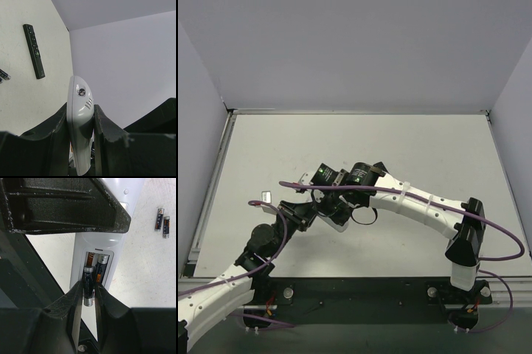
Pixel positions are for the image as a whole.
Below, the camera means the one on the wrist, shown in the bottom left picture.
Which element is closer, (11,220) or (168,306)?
(11,220)

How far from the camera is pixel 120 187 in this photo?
94mm

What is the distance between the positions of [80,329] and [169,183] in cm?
40.9

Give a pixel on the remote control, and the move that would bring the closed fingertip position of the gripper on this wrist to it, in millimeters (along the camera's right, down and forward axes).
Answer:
(101,245), offset (11, -35, -29)

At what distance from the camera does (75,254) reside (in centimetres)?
13.4

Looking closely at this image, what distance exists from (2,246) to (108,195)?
303 mm

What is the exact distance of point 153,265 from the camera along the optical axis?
0.32 meters

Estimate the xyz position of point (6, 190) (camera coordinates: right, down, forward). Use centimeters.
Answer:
(-4.4, -4.1, 7.9)

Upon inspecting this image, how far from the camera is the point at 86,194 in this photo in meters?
0.09

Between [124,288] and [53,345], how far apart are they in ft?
1.05

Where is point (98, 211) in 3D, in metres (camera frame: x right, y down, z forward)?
(0.007, -0.036, 0.097)

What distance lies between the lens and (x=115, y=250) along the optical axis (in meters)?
0.12

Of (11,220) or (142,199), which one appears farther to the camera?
(142,199)

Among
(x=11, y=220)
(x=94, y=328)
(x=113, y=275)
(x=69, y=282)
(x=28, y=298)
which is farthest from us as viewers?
(x=94, y=328)

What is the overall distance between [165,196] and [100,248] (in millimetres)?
223

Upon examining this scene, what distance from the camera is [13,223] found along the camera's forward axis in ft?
0.29

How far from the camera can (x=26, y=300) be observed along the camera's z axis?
37.8cm

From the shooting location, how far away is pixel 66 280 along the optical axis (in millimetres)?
348
